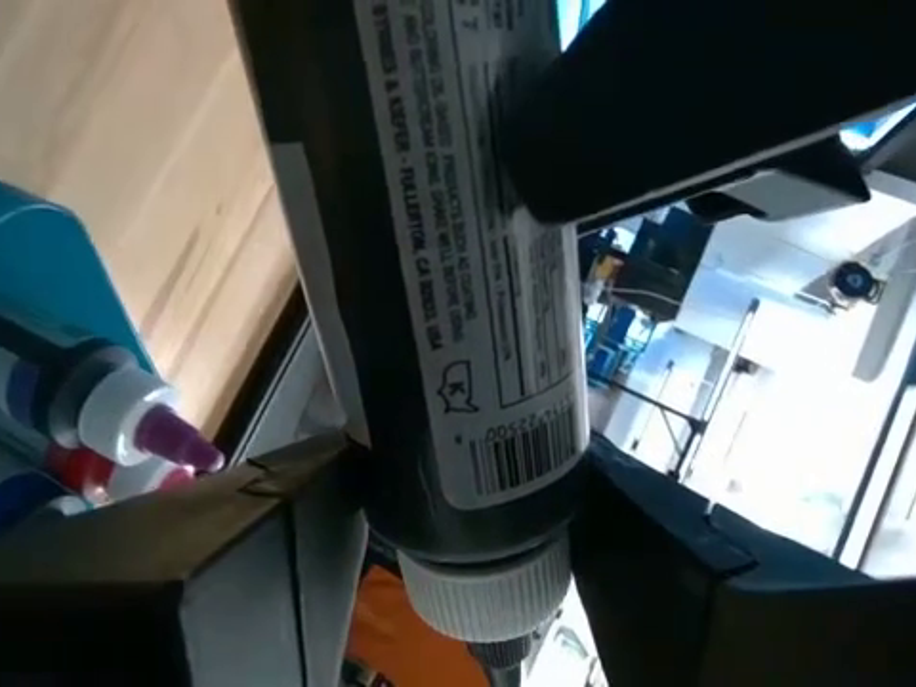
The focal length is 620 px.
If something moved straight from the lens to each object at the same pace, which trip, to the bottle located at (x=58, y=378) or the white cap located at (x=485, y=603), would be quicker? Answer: The white cap.
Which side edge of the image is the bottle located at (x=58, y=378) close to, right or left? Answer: Left.
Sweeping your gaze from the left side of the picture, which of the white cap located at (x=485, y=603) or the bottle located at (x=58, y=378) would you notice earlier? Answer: The bottle.
